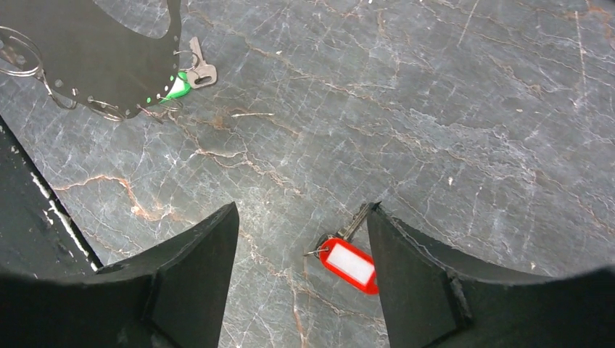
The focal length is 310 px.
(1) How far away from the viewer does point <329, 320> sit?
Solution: About 20 cm.
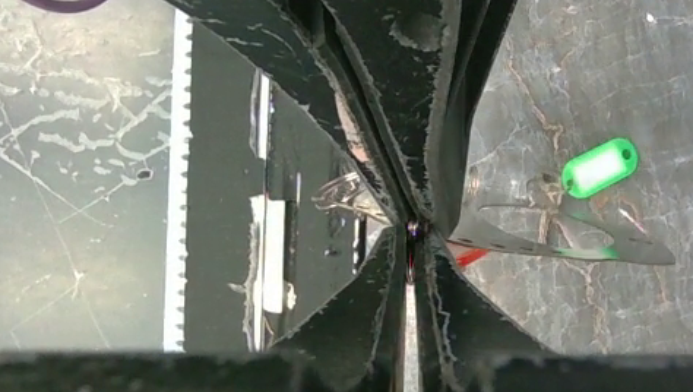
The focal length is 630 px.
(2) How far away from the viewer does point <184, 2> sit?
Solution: About 9 cm.
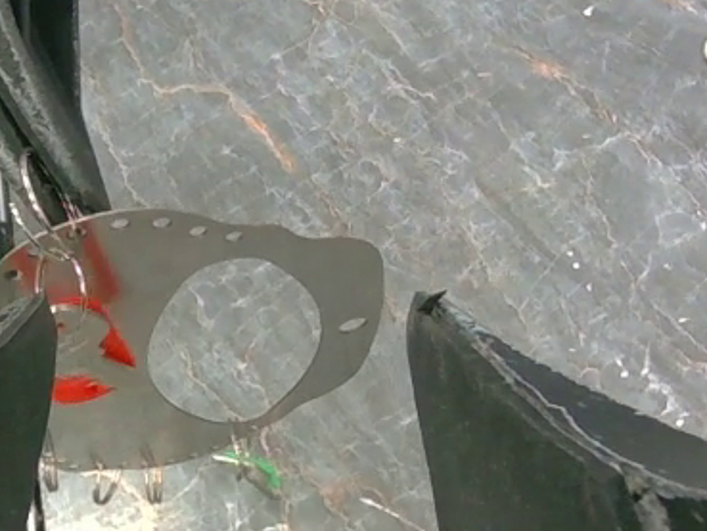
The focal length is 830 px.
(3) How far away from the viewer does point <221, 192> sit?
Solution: About 47 cm.
